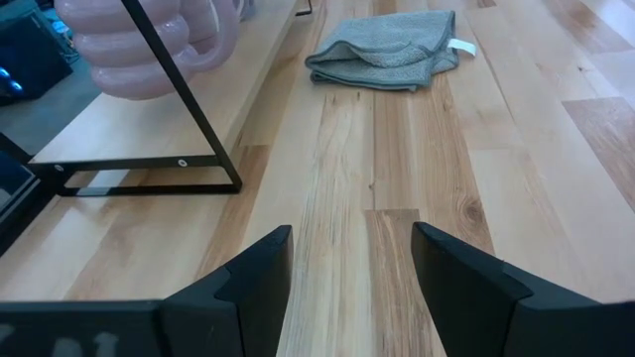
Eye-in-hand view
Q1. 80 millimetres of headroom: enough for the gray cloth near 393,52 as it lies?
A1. yes

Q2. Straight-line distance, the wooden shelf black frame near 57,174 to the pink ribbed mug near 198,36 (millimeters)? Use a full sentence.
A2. A string stretched from the wooden shelf black frame near 57,174 to the pink ribbed mug near 198,36 would measure 193 millimetres.

